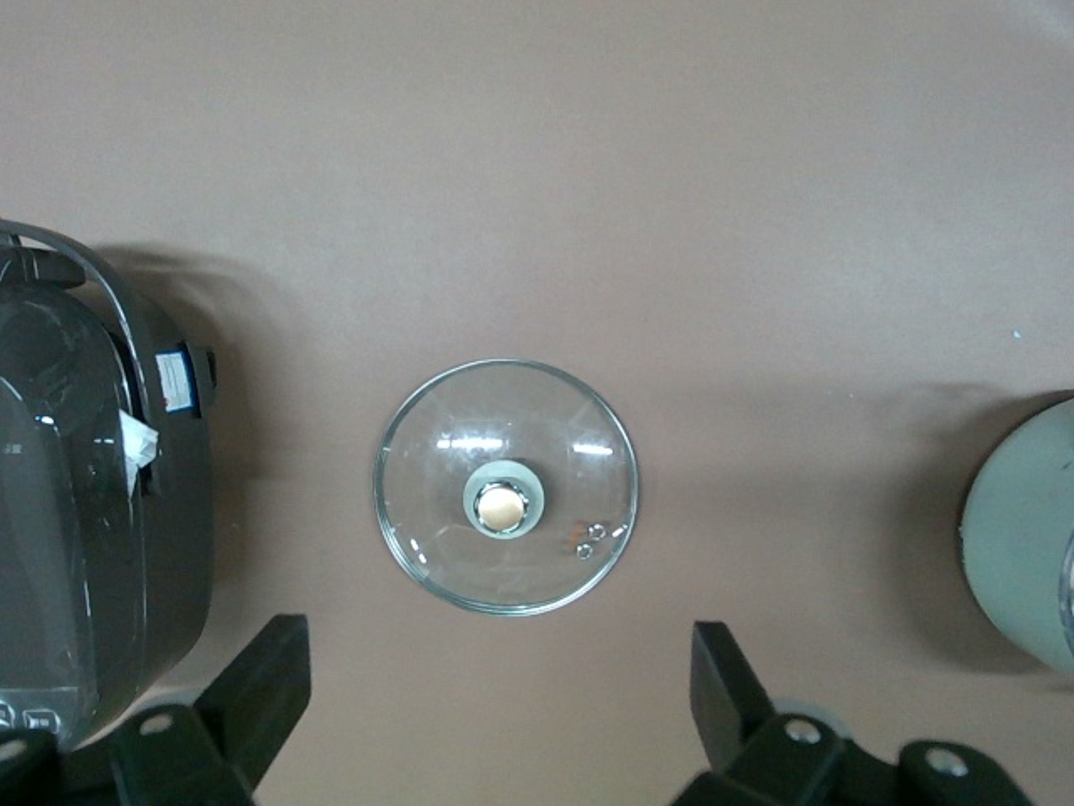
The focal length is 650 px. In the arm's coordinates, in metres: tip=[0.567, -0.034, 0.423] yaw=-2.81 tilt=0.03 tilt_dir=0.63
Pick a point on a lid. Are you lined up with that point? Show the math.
Lid: at (569, 445)
Going straight down, the gripper lands at: (545, 432)
Gap right in the image ≈ 0.022 m
Gap up in the image ≈ -0.012 m
Image right, in the arm's axes = (cos(yaw), sin(yaw)) = (cos(-2.81), sin(-2.81)) = (-0.946, -0.326)
Image up, in the arm's axes = (-sin(yaw), cos(yaw)) = (0.326, -0.946)
Move = gap right · image right + gap up · image up = 0.022 · (-0.946, -0.326) + (-0.012) · (0.326, -0.946) = (-0.025, 0.004) m
New position = tip + move = (0.567, -0.034) + (-0.025, 0.004) = (0.542, -0.030) m
Distance to move = √((-0.025)² + 0.004²) = 0.025 m
Lined up (within 0.02 m)? 0.025 ≥ 0.02, so no
